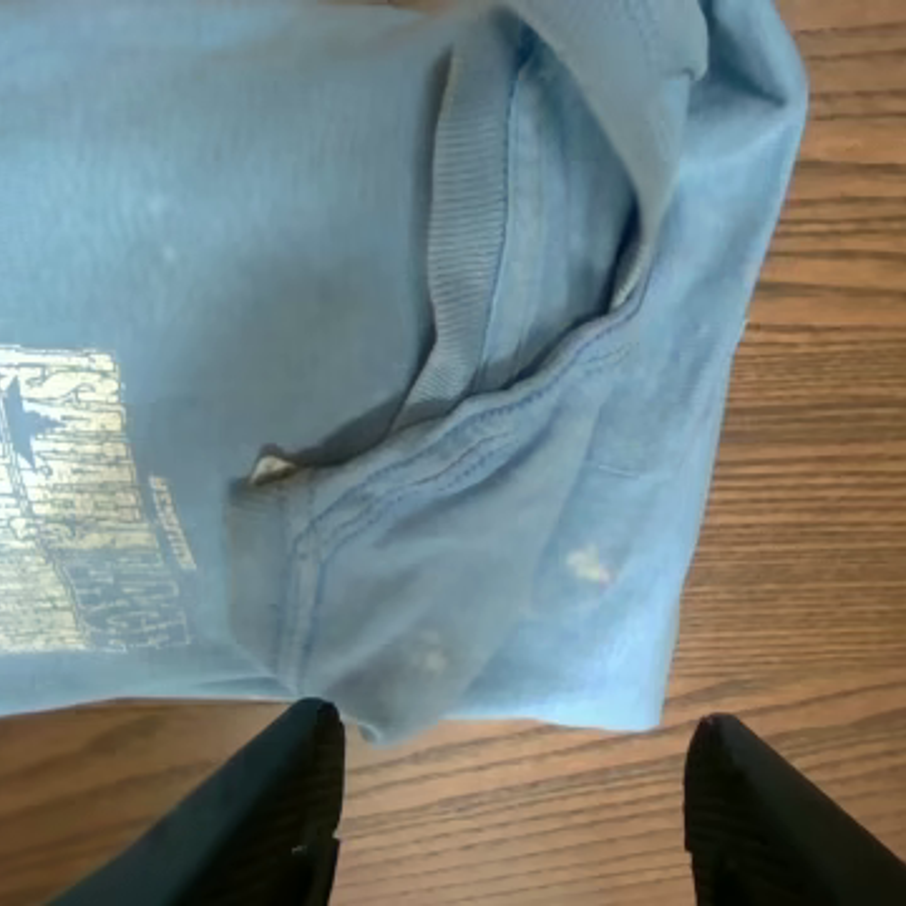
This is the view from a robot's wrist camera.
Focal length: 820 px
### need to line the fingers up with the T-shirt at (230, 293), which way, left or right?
Pretty sure it's left.

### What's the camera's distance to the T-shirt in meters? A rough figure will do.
It's roughly 0.17m from the lens.

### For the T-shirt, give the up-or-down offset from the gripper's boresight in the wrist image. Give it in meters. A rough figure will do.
0.03m up in the tool frame.

